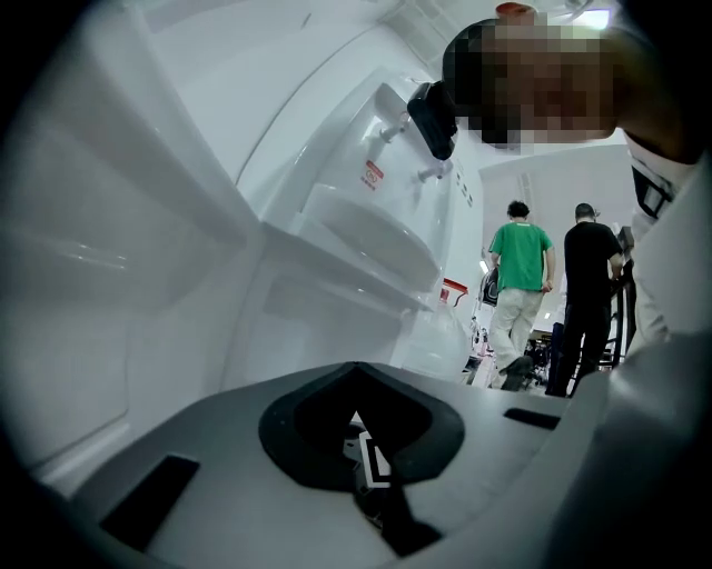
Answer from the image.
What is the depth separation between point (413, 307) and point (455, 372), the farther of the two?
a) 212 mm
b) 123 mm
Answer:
b) 123 mm
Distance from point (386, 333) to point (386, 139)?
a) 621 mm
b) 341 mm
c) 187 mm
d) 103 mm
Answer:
b) 341 mm
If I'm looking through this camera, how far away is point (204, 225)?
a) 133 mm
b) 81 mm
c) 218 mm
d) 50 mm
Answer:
b) 81 mm
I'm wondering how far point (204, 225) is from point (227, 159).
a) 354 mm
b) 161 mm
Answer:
a) 354 mm
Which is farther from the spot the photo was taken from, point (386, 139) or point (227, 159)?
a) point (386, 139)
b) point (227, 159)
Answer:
b) point (227, 159)
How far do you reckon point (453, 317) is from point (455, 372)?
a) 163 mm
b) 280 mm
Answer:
a) 163 mm
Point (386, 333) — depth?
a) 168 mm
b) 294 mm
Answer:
b) 294 mm
